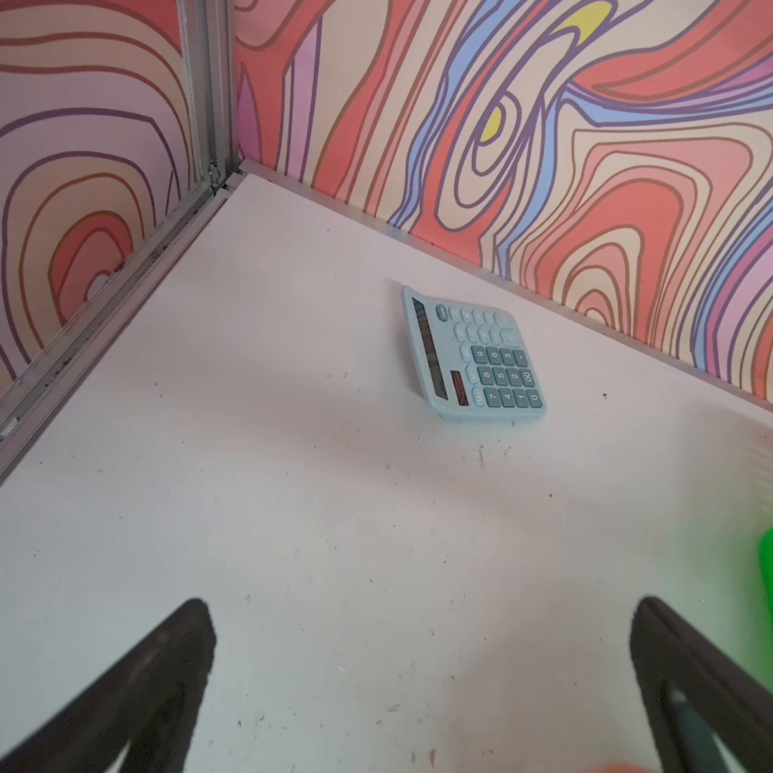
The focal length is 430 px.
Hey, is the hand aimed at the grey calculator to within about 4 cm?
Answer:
nope
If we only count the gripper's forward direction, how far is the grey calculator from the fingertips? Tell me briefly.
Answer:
31.7 cm along the approach axis.
